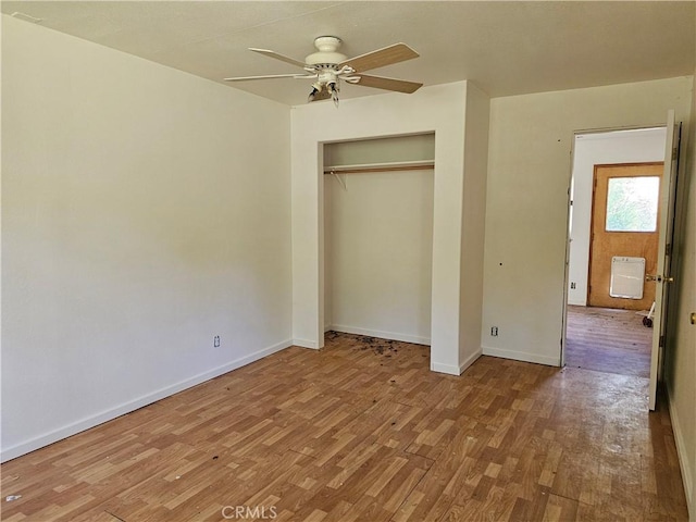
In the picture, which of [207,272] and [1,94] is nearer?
[1,94]

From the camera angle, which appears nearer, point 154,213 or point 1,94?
point 1,94

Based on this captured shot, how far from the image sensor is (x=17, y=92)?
255 cm

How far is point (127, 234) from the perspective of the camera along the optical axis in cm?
317

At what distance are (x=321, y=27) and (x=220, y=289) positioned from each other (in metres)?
2.32

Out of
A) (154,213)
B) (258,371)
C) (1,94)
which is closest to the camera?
(1,94)

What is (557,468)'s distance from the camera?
8.41 ft

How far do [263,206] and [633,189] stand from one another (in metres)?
5.75

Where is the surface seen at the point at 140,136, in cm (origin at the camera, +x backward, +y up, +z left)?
(-323, 91, 151)

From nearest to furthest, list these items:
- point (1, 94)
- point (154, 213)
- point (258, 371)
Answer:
point (1, 94), point (154, 213), point (258, 371)

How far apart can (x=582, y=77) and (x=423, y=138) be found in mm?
1422

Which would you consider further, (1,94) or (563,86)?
(563,86)

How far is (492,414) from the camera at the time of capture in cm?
324

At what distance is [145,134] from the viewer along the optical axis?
3.26 meters

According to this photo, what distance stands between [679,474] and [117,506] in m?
3.02

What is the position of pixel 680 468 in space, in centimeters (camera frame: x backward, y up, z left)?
(-254, -118, -190)

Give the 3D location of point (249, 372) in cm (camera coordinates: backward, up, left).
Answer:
(-409, -103, 91)

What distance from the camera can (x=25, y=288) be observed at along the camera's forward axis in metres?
2.64

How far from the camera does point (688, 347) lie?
2.70 metres

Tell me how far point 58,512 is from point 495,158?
14.0ft

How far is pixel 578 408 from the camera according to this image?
133 inches

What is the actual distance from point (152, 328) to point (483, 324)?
124 inches

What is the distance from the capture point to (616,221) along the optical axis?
6918mm
